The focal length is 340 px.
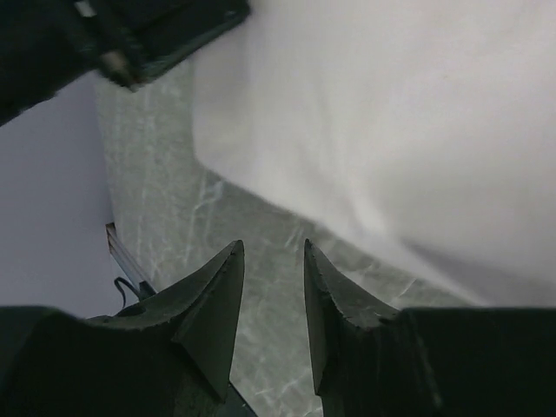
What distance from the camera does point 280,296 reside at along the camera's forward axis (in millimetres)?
298

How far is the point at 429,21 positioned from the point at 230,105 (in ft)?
0.56

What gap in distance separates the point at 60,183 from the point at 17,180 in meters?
0.06

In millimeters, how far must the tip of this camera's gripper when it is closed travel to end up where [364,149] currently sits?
85

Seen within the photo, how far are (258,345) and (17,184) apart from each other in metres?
0.54

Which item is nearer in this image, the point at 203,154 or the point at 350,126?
the point at 350,126

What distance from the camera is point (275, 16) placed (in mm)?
220

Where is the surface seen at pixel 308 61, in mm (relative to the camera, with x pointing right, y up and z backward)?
(15, 89, -209)

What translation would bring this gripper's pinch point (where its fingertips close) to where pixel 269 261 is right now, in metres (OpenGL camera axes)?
(-0.008, -0.029, -0.147)

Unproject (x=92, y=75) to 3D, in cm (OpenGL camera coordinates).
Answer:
(-31.7, 21.7, -55.7)

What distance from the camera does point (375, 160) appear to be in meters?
0.19

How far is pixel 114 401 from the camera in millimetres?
48

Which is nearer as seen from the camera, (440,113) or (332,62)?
(440,113)

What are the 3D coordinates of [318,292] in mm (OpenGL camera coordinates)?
(9, -23, -91)

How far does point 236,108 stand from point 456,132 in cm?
17.5

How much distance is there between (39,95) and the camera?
0.649 feet

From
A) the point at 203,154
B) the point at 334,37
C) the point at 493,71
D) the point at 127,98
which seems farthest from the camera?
the point at 127,98

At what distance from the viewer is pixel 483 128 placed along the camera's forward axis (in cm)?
14.6

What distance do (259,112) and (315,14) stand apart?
0.08 m

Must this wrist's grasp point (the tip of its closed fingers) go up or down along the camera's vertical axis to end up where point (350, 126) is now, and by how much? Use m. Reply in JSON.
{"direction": "up", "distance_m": 0.065}

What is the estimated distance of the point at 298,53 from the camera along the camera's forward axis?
21.4cm

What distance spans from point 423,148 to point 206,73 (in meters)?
0.21

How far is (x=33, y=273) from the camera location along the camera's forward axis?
670 mm

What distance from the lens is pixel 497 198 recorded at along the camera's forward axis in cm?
14.9

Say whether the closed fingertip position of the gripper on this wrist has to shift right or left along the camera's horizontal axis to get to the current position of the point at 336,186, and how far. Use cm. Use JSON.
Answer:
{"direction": "right", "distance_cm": 3.8}

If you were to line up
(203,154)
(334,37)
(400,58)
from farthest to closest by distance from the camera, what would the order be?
(203,154), (334,37), (400,58)

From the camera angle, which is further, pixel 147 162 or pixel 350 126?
pixel 147 162
